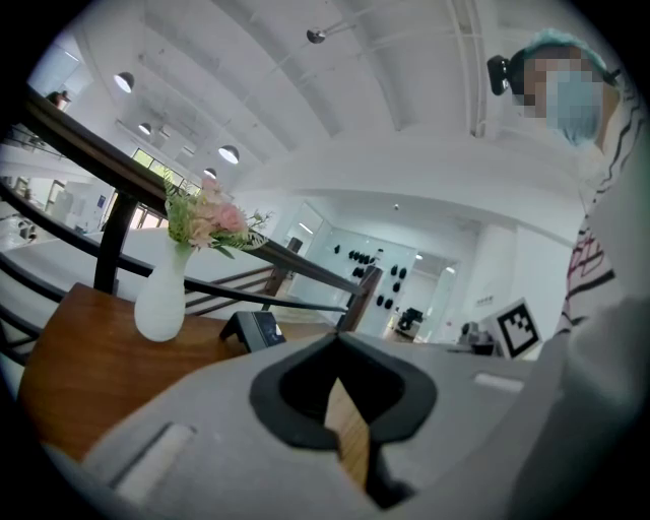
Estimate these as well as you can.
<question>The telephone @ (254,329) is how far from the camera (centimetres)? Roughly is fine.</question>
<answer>41 cm.</answer>
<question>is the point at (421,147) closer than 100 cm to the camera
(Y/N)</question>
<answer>N.</answer>
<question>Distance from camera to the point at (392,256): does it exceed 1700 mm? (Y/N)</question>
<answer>Y.</answer>
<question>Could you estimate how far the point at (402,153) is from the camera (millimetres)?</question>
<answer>2014 mm.</answer>
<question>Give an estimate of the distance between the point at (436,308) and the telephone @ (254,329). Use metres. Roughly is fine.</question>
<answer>4.43 m.</answer>
